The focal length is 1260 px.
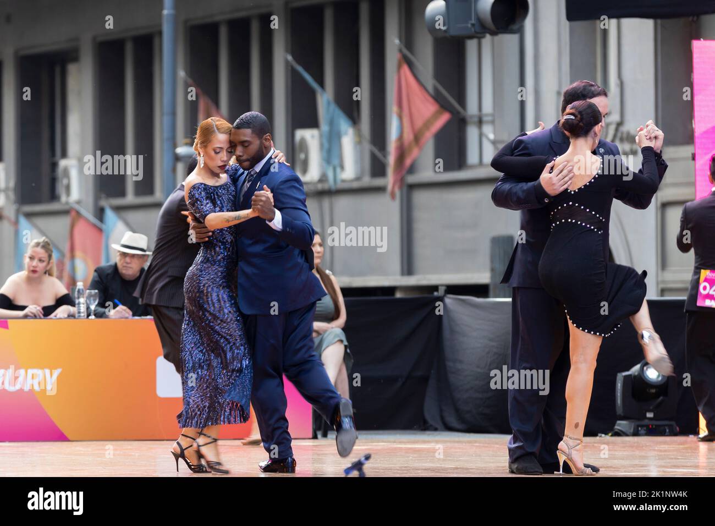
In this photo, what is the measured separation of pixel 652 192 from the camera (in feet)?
22.1

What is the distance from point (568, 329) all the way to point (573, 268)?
0.52 meters

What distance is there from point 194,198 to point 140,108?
2006 centimetres

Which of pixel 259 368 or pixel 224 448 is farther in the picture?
pixel 224 448

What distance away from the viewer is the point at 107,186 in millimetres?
26766

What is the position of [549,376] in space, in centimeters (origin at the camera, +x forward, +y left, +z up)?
(692, -106, -63)

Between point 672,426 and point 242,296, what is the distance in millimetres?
5590

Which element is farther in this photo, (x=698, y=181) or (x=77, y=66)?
(x=77, y=66)

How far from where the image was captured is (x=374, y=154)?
22156mm

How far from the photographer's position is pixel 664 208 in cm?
1758

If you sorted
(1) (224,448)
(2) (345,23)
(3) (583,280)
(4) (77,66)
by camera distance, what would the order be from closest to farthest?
(3) (583,280) → (1) (224,448) → (2) (345,23) → (4) (77,66)

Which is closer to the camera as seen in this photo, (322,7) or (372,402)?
(372,402)

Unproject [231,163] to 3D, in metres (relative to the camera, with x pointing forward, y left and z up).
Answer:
(7.45, 0.75, 0.59)

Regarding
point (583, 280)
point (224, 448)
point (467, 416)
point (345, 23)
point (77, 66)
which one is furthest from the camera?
point (77, 66)

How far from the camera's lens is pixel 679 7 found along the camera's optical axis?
10.3 m

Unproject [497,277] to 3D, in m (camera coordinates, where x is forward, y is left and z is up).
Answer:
(15.09, -1.68, -0.17)

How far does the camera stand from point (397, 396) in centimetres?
1298

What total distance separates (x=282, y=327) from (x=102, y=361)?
4283mm

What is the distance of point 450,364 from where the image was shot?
12.6 meters

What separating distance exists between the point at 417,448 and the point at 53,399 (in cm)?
342

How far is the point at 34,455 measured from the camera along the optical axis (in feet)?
29.0

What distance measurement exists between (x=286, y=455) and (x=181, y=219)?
2.19 m

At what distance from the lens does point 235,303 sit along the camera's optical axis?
6988 mm
